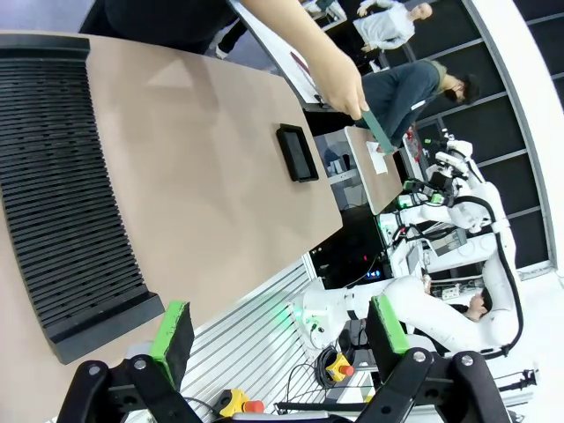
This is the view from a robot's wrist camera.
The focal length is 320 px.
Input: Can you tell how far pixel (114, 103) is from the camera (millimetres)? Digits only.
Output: 500
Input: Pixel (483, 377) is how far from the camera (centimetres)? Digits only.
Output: 8.4
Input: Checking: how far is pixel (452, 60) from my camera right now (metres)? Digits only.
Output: 3.688
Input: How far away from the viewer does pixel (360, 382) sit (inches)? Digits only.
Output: 46.9
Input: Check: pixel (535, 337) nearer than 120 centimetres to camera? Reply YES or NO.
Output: NO
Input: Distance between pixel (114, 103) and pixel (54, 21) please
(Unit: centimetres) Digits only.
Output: 132.9
